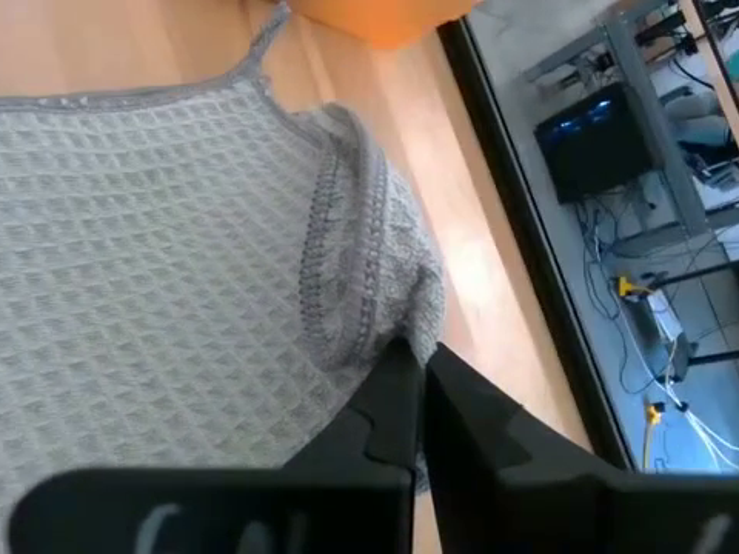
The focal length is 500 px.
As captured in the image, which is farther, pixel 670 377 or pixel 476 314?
pixel 670 377

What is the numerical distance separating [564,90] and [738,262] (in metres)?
1.580

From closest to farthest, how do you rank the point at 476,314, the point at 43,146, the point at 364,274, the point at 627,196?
the point at 364,274
the point at 43,146
the point at 476,314
the point at 627,196

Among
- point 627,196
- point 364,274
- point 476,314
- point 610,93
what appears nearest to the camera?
point 364,274

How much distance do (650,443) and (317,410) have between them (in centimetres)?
283.2

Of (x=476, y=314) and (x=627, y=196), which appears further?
(x=627, y=196)

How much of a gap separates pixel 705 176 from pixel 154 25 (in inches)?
125.25

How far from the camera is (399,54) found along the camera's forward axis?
0.358 meters

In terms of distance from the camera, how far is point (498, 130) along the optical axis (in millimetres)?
398

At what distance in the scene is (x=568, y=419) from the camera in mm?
362

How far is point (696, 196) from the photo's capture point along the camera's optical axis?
8.429ft

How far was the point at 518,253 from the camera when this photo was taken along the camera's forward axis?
386 mm

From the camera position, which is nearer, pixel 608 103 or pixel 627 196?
pixel 608 103

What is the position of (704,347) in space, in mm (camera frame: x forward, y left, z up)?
(3262, -2197, -460)

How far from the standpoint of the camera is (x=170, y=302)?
172mm

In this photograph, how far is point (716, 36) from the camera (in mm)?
2501

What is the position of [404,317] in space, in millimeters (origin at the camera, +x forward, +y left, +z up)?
(113, -8, -9)

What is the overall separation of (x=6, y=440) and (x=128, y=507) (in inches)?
5.20

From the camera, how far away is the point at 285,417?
0.563ft

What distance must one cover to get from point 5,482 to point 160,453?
3.9 cm

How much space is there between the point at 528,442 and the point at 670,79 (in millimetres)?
3309

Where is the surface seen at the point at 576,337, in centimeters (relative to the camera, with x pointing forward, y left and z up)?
(38.2, -15.8, -4.6)

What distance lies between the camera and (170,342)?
0.166 meters
